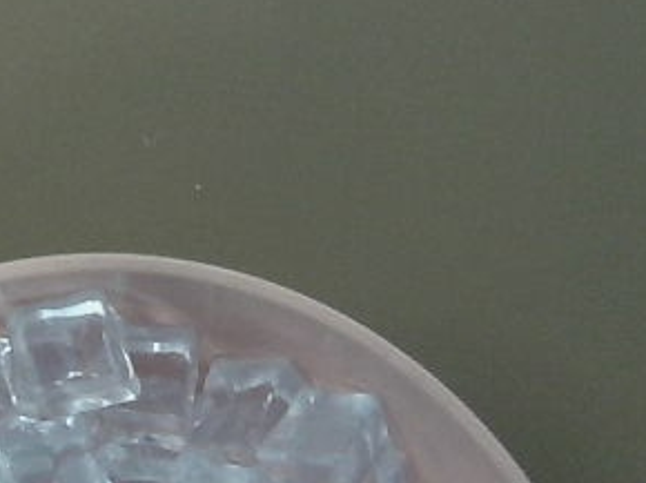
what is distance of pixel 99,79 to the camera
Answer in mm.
302 millimeters
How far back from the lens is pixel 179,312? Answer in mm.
221 millimeters
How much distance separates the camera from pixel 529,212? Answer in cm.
32.9 centimeters
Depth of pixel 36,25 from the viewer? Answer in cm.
30.0 centimeters
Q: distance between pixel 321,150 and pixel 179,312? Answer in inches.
4.3 inches
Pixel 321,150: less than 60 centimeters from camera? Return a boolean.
true
